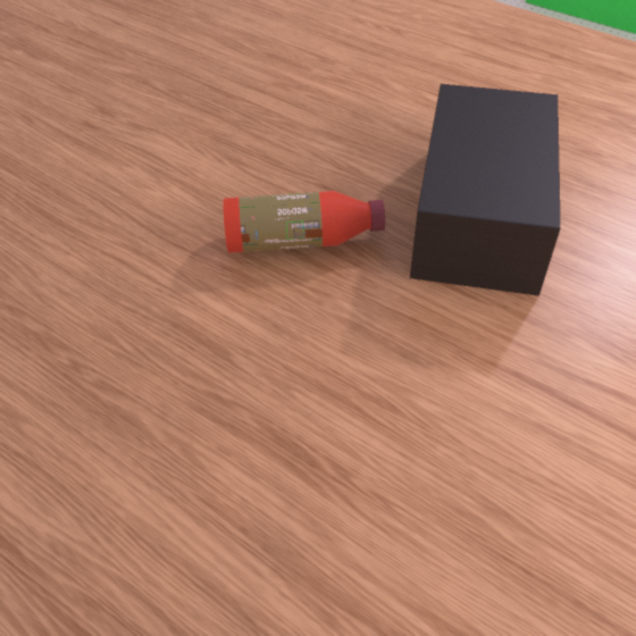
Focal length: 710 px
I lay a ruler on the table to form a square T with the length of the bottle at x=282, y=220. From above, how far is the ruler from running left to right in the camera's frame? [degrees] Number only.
86
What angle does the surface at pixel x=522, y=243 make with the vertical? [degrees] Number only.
0
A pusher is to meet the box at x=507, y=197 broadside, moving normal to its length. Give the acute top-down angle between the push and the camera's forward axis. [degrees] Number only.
78
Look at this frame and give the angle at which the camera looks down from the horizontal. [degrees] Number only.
49
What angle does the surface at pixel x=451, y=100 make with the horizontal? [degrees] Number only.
0
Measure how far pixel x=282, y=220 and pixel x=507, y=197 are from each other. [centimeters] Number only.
20.4
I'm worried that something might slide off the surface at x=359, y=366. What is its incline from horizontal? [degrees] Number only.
0
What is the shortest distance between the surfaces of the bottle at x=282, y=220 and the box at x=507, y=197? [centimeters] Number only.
3.1
